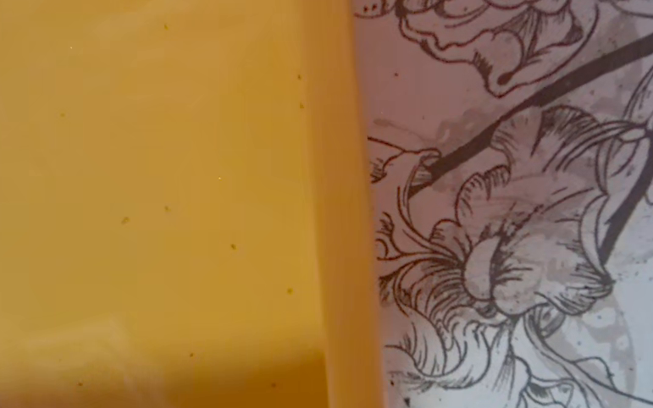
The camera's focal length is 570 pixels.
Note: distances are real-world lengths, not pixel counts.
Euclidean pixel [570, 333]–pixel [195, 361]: 0.098 metres
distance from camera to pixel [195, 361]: 0.155 metres
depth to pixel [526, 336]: 0.143 metres
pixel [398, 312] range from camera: 0.152 metres
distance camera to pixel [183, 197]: 0.155 metres
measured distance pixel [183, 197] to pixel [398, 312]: 0.064 metres
